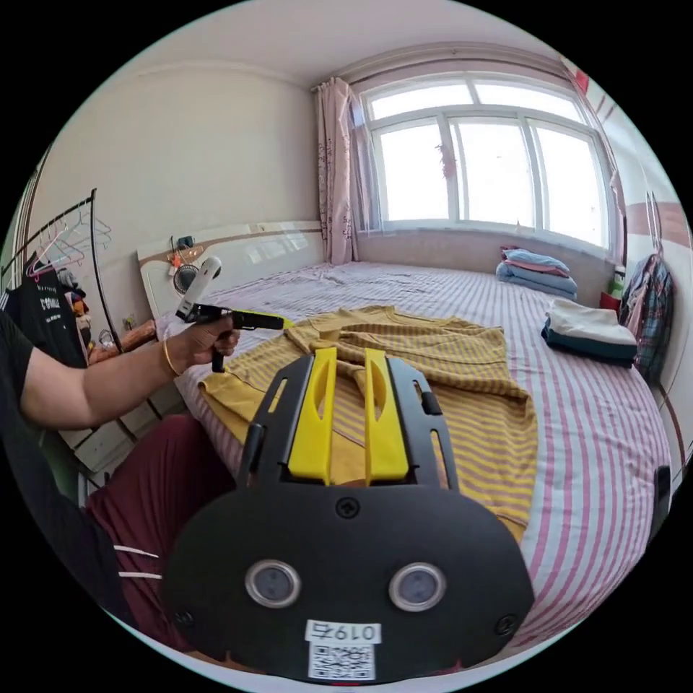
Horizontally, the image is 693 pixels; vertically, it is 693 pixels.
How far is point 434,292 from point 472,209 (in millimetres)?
1640

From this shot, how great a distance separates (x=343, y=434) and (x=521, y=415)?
1.087 feet

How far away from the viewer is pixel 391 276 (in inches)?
61.09

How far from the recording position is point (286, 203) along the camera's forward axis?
6.350ft

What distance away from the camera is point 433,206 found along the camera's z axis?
1896 mm

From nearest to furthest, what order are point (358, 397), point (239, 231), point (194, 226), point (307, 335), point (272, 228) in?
point (358, 397) < point (307, 335) < point (194, 226) < point (239, 231) < point (272, 228)

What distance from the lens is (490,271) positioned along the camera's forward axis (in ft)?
5.358

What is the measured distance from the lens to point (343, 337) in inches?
22.54

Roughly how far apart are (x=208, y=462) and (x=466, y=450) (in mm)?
538

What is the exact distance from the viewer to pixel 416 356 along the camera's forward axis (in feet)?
1.638

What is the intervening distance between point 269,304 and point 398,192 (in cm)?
226.4

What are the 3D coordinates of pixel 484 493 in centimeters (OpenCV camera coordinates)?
(17.5, 18.4, 19.0)

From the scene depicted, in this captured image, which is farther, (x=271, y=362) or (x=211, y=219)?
(x=211, y=219)

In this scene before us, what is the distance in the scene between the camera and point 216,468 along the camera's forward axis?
0.381m

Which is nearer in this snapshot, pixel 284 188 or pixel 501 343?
pixel 501 343

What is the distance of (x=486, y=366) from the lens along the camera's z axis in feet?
1.393

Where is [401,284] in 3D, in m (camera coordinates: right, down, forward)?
(0.353, -0.461, 1.305)

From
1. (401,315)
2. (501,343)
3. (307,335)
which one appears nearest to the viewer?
(501,343)

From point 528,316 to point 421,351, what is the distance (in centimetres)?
66.5

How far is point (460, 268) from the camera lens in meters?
1.807

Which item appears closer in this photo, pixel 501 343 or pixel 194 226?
pixel 501 343

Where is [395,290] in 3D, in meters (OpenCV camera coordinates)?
(0.277, -0.368, 1.162)

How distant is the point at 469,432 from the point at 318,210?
292.3 centimetres
